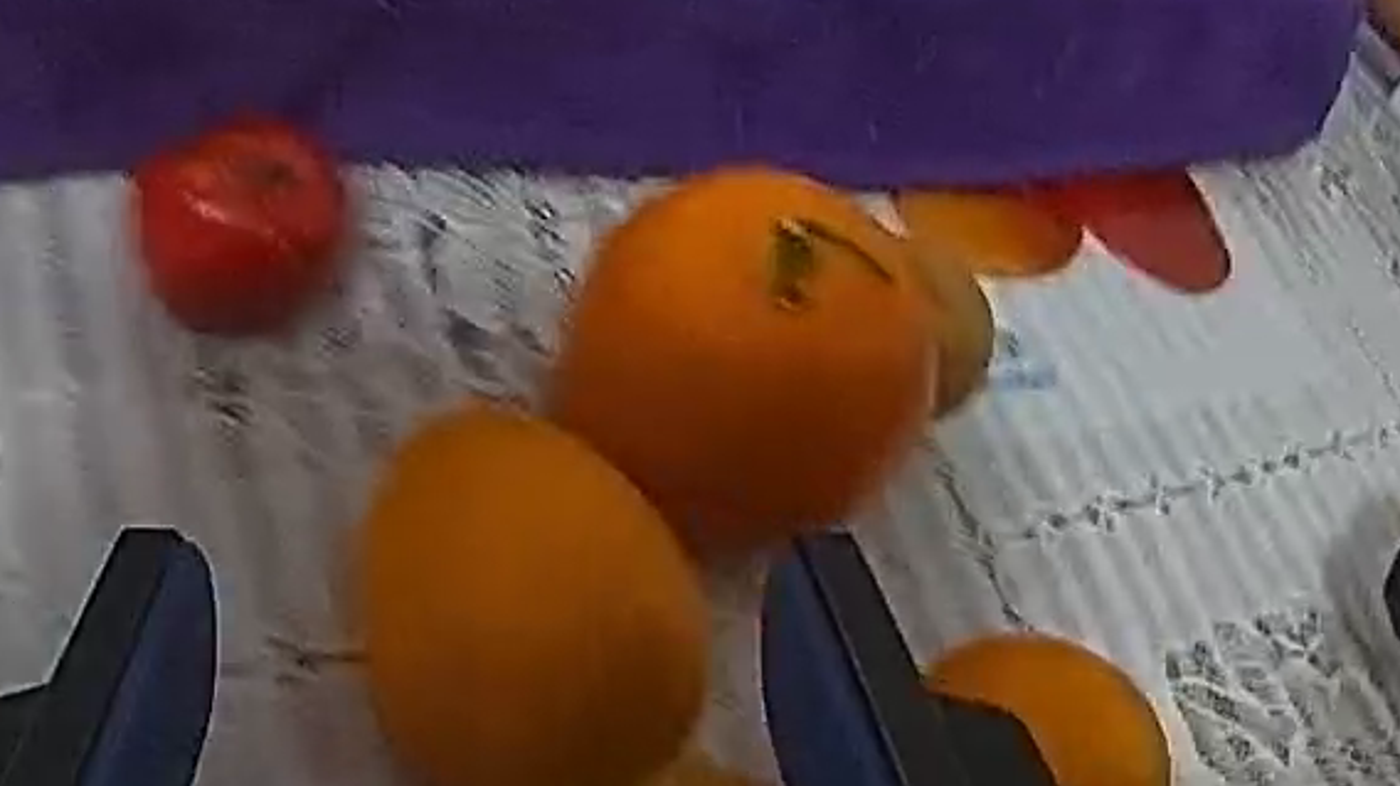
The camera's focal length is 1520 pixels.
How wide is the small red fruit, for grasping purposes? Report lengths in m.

0.023m

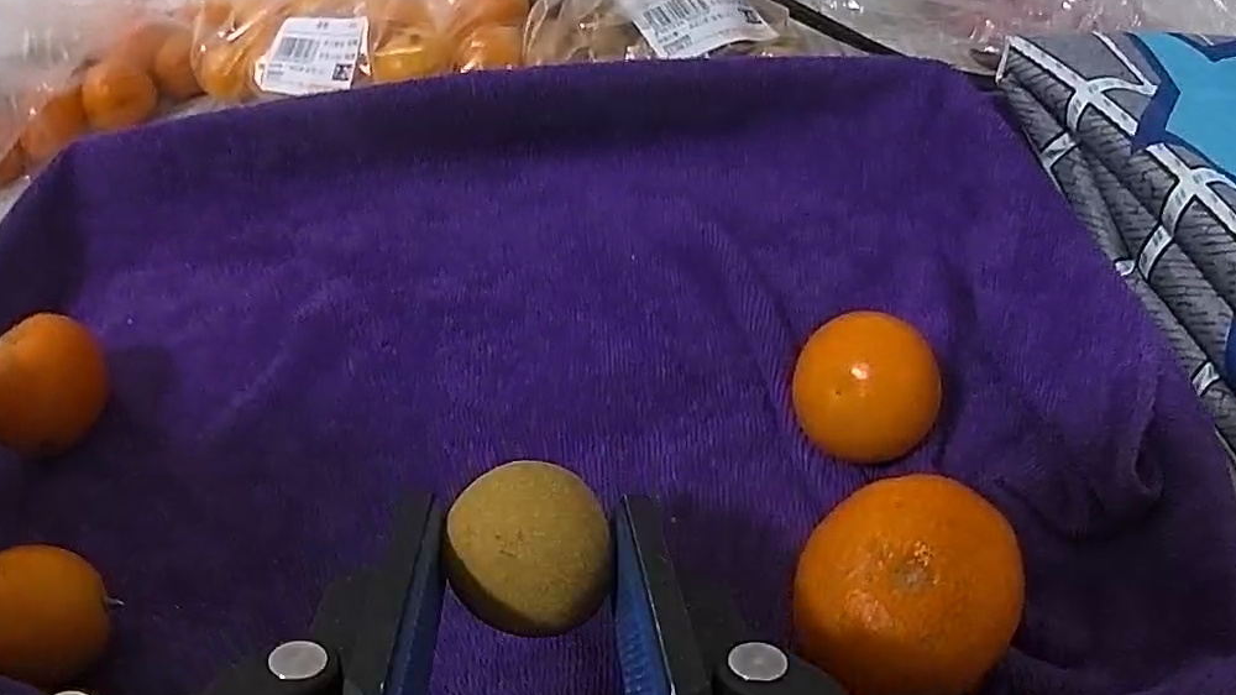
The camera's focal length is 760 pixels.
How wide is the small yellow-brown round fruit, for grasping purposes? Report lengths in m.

0.024m

